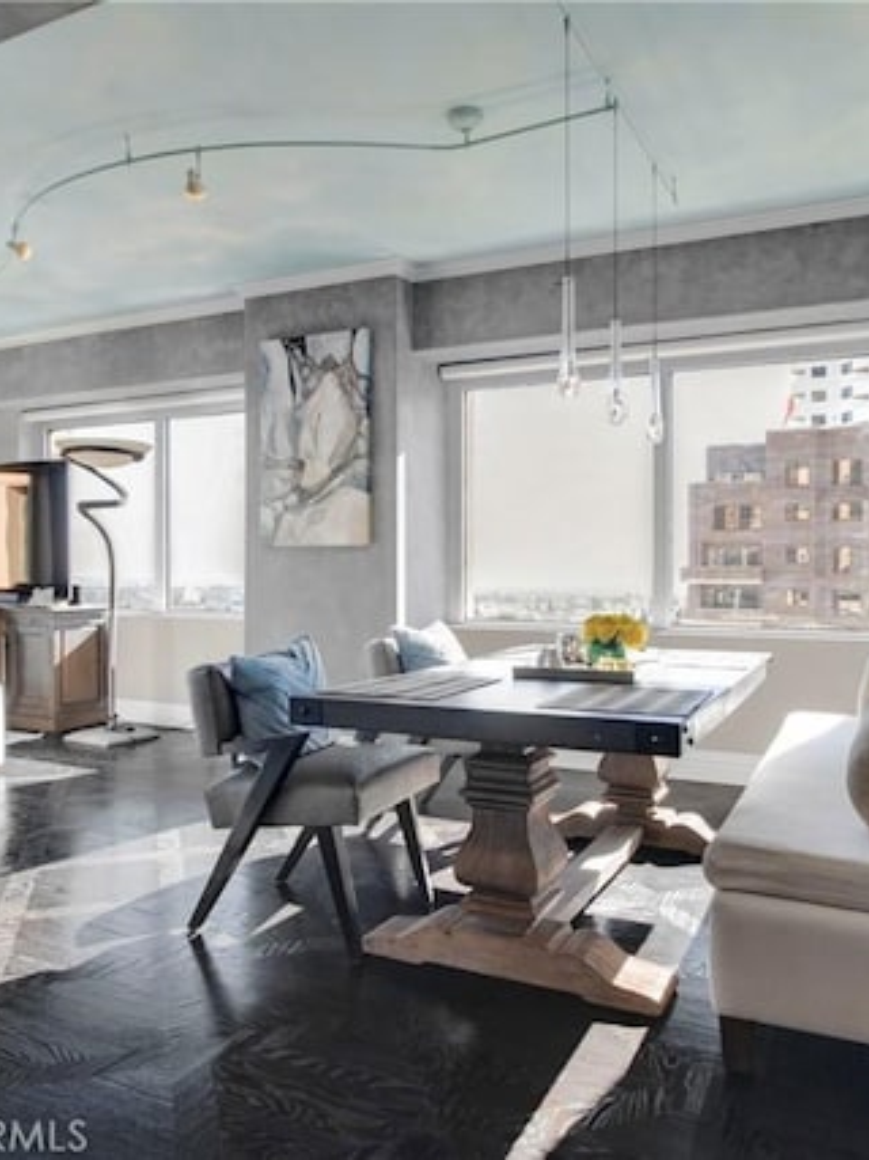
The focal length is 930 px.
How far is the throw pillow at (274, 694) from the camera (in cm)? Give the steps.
Edge pixels: (292, 642), (317, 750)
Actual span ~ 33.0 cm
Span in the image = sqrt((317 - 292)**2 + (750 - 642)**2) = 111 px
Distance = focal length * actual span / span in the image = 930 * 33.0 / 111 = 276.5 cm
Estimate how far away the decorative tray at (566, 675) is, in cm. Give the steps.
Edge pixels: (511, 672), (634, 677)
Actual span ~ 38.5 cm
Span in the image = sqrt((634 - 511)**2 + (677 - 672)**2) = 123 px
Distance = focal length * actual span / span in the image = 930 * 38.5 / 123 = 291.1 cm
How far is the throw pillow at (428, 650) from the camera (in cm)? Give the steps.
Edge pixels: (396, 659), (464, 648)
Actual span ~ 27.1 cm
Span in the image = sqrt((464 - 396)**2 + (659 - 648)**2) = 69 px
Distance = focal length * actual span / span in the image = 930 * 27.1 / 69 = 365.3 cm
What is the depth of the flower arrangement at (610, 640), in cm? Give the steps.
Edge pixels: (580, 636), (649, 636)
Actual span ~ 22.9 cm
Span in the image = 649 - 580 = 69 px
Distance = focal length * actual span / span in the image = 930 * 22.9 / 69 = 308.7 cm
